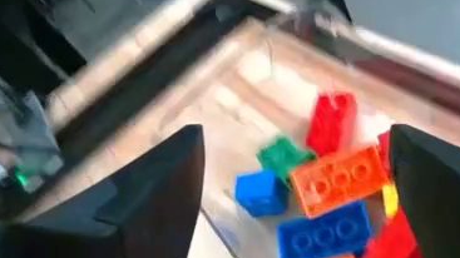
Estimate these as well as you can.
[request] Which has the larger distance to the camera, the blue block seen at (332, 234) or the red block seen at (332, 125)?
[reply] red block
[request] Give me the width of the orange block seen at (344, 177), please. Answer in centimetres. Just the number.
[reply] 3.4
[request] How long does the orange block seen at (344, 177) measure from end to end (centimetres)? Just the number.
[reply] 6.4
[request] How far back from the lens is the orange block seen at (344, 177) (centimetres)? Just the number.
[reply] 28.8
